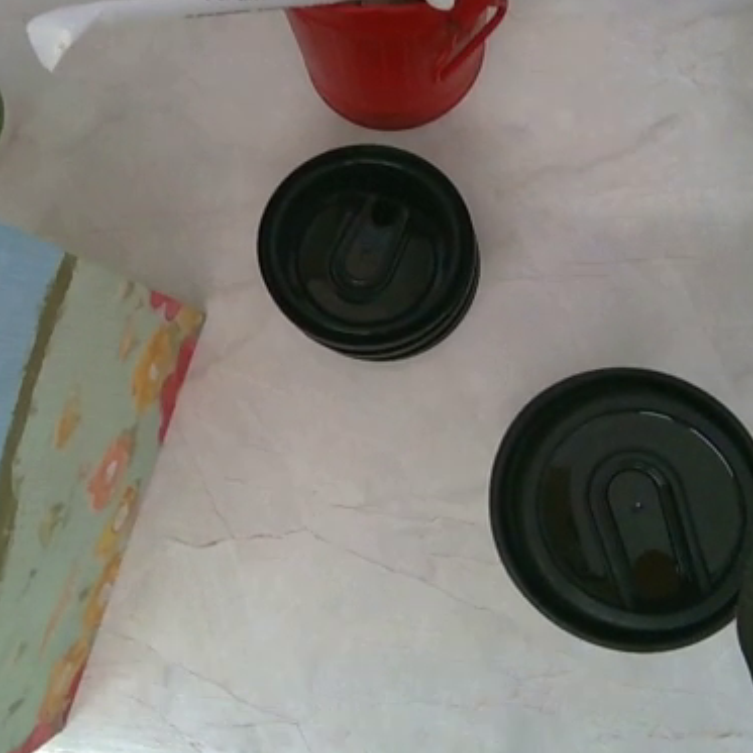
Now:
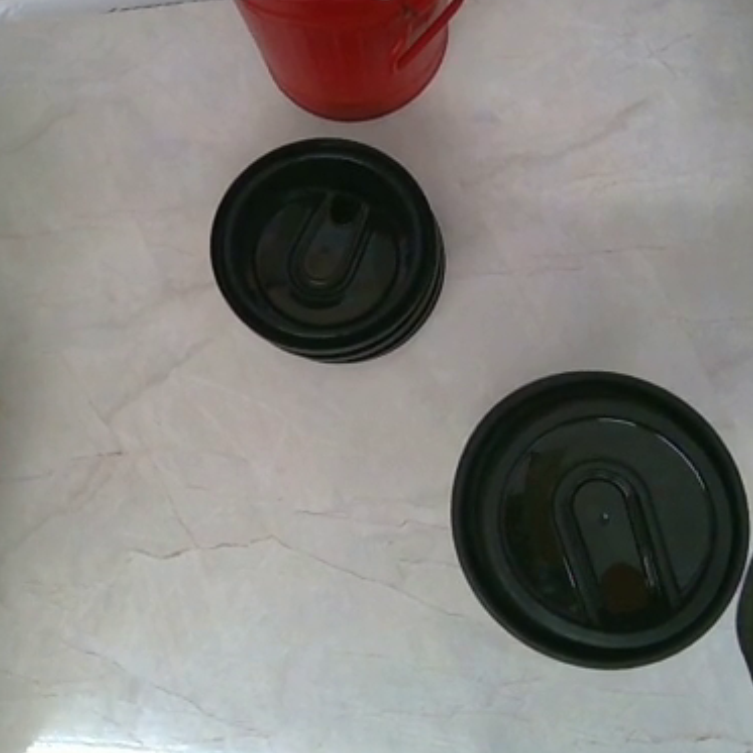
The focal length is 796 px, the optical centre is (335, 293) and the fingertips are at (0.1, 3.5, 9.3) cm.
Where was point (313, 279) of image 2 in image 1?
[354, 279]
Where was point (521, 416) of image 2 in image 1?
[559, 409]
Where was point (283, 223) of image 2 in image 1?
[325, 224]
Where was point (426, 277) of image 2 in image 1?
[463, 279]
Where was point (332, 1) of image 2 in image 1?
[381, 13]
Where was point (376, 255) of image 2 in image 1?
[414, 257]
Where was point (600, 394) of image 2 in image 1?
[635, 389]
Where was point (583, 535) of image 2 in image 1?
[617, 523]
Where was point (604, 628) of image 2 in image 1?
[637, 611]
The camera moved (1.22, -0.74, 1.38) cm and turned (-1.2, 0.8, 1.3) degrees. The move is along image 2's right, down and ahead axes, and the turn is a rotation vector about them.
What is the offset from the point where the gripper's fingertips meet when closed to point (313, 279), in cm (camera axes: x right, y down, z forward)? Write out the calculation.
In image 1: (354, 279)
Lens distortion: small
Without the rotation = (354, 279) rotated by (1.2, -0.8, -1.3) degrees = (342, 262)
Shift in x = 342 - 313 = 29 px
Pixels from centre = 342 - 335 = 7 px
Depth = (focal length × move right - pixels from centre × move ahead) / shift = (796 × 1.22 - 7 × 1.38) / 29 = (971.12 - 9.66) / 29 = 961.46 / 29 = 33.2 cm
Right of the camera = (x - centre x) × depth / focal length = (313 - 335) × 33.2 / 796 = -0.9 cm
Down from the camera = (y - centre y) × depth / focal length = (279 - 293) × 33.2 / 796 = -0.6 cm
From the fingertips = (right, down, depth) - fingertips = (-0.9, -0.6, 33.2) - (0.1, 3.5, 9.3) = (-1.0, -4.1, 23.9) cm
If I closed now, would that point be between the fingertips? no
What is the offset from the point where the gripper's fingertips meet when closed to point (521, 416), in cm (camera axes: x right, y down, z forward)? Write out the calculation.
In image 1: (559, 409)
Lens distortion: small
Without the rotation = (559, 409) rotated by (1.2, -0.8, -1.3) degrees = (549, 387)
Shift in y = 387 - 416 = -29 px
Pixels from centre = 387 - 293 = 94 px
Depth = (focal length × move down - pixels from centre × move ahead) / shift = (796 × (-0.74) - 94 × 1.38) / (-29) = (-589.04 - 129.72) / (-29) = -718.76 / (-29) = 24.8 cm
Right of the camera = (x - centre x) × depth / focal length = (521 - 335) × 24.8 / 796 = 5.8 cm
Down from the camera = (y - centre y) × depth / focal length = (416 - 293) × 24.8 / 796 = 3.8 cm
From the fingertips = (right, down, depth) - fingertips = (5.8, 3.8, 24.8) - (0.1, 3.5, 9.3) = (5.7, 0.3, 15.5) cm
If I closed now, would that point be between the fingertips? no
